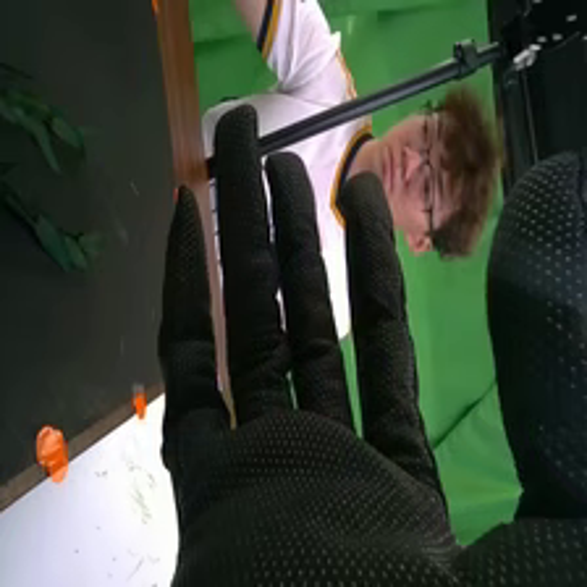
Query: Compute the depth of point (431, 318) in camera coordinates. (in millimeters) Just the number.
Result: 1281
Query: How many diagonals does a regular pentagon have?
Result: A regular pentagon has five diagonals.
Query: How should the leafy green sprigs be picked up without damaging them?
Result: They should be grasped gently by the stems, so that the leaves are not crushed or torn.
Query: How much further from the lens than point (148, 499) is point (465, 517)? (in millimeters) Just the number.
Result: 1001
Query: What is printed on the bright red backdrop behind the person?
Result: The backdrop behind the person is green rather than red, and no print is visible on it.
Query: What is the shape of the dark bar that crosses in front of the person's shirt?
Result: It is long, straight and slender, like a rod.
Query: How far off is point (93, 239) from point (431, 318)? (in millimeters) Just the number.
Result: 1299
